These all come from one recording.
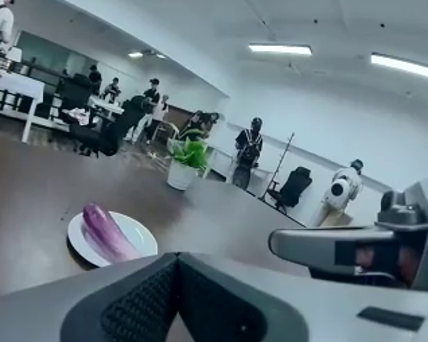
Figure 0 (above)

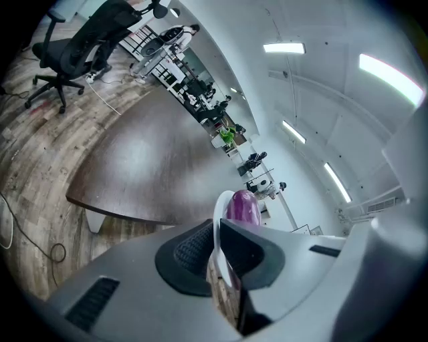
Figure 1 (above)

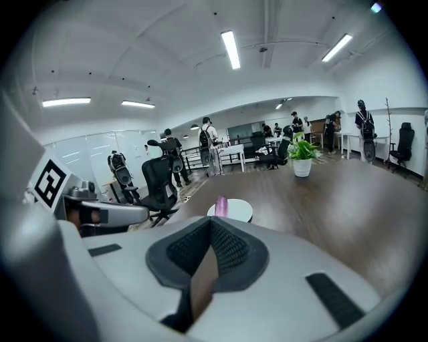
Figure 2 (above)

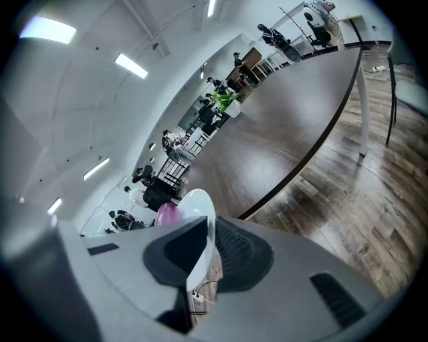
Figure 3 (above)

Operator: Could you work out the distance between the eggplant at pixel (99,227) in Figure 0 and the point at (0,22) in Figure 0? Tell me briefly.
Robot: I get 2.41 m.
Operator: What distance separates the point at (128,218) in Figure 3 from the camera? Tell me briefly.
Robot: The point at (128,218) in Figure 3 sits about 1.99 m away.
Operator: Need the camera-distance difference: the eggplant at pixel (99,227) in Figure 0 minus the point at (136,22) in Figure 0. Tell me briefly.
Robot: -2.86 m.
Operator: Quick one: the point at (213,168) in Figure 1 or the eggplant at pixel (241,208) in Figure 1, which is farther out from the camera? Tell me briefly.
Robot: The point at (213,168) in Figure 1 is farther.
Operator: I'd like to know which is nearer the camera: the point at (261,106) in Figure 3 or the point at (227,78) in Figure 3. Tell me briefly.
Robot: It's the point at (261,106) in Figure 3.
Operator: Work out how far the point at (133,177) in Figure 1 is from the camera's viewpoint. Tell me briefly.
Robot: 0.17 m or so.
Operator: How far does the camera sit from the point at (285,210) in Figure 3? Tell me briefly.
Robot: 0.75 m, roughly.
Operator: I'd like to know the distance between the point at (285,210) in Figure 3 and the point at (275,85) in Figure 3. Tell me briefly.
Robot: About 0.97 m apart.
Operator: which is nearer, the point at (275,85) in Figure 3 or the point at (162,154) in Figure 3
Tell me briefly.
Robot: Closer: the point at (275,85) in Figure 3
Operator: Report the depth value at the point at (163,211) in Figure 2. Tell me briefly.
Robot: Around 1.39 m.
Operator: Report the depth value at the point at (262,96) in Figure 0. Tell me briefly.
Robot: 4.97 m from the camera.
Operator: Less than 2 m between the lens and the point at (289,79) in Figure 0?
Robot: No.
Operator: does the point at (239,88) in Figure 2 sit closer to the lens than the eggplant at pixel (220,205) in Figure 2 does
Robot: No.
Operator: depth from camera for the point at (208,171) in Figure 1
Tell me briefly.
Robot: The point at (208,171) in Figure 1 sits about 0.51 m away.
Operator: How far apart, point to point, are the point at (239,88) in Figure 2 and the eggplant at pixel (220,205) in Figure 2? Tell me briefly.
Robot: They're about 4.29 m apart.
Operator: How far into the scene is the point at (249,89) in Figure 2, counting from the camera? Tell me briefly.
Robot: It's about 3.05 m away.
